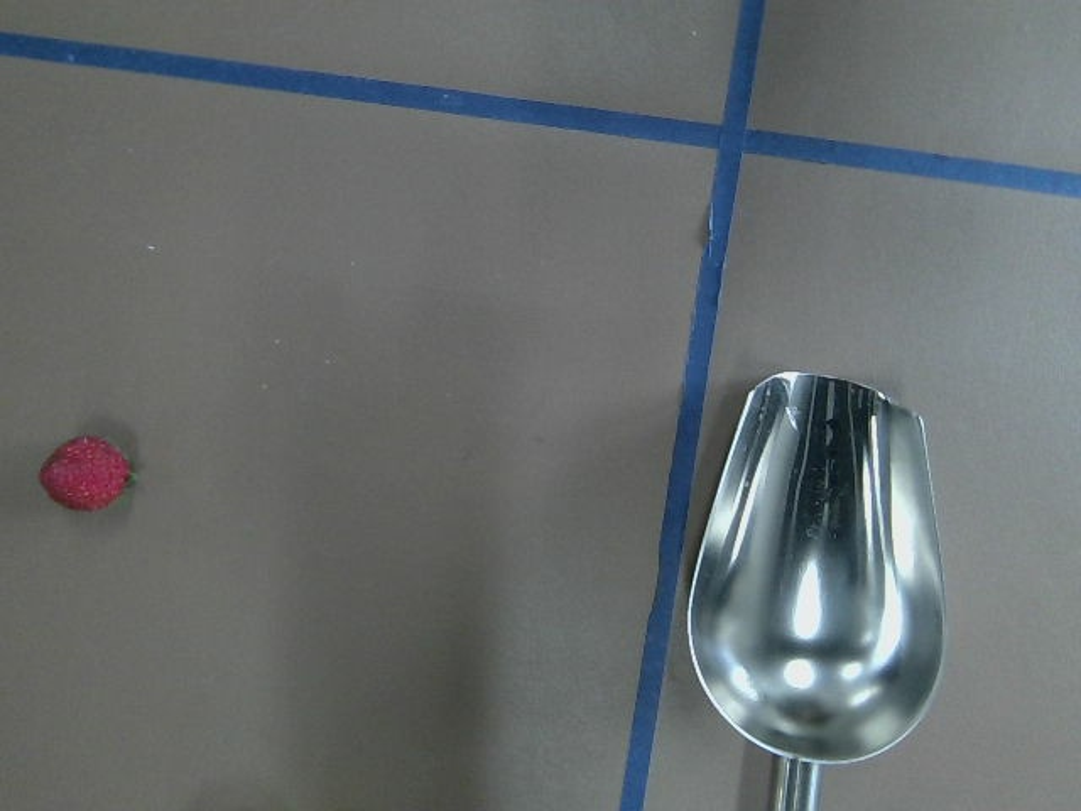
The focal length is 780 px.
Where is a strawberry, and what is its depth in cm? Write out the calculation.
Position in the image: (83, 473)
Edges: (59, 448), (112, 500)
Span in the image = sqrt((112 - 59)^2 + (500 - 448)^2) = 74 px
True span ≈ 3.0 cm
Depth = focal length * true span / span in the image = 780 * 3.0 / 74 = 31.6 cm
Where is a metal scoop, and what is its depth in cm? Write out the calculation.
Position in the image: (830, 576)
Edges: (689, 594), (944, 587)
Span in the image = sqrt((944 - 689)^2 + (594 - 587)^2) = 255 px
True span ≈ 9.9 cm
Depth = focal length * true span / span in the image = 780 * 9.9 / 255 = 30.3 cm
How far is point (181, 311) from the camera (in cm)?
33.8
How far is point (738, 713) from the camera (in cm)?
30.5
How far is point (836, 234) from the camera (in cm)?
32.9
